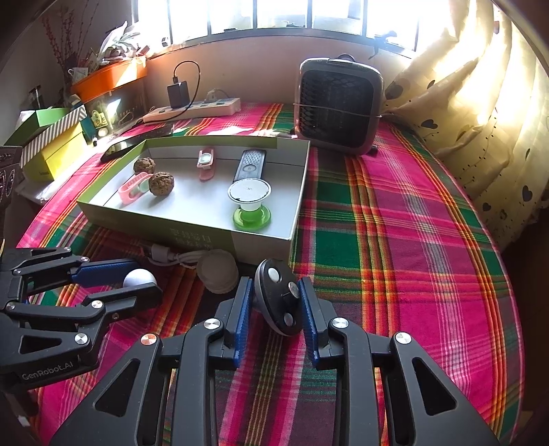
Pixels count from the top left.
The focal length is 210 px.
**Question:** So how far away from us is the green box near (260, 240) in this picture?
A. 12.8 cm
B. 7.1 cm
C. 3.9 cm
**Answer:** A

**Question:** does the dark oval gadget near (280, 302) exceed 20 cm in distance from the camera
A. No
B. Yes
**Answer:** A

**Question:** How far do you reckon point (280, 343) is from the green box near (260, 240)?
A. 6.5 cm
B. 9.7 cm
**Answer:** A

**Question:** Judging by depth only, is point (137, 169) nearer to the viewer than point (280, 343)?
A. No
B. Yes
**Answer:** A

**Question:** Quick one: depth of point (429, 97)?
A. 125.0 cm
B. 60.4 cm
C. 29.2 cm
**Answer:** C

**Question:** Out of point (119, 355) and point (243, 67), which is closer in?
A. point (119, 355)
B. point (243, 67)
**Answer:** A

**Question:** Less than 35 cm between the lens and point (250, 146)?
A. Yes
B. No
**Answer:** A

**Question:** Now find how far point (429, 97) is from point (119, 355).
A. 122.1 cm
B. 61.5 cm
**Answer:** B

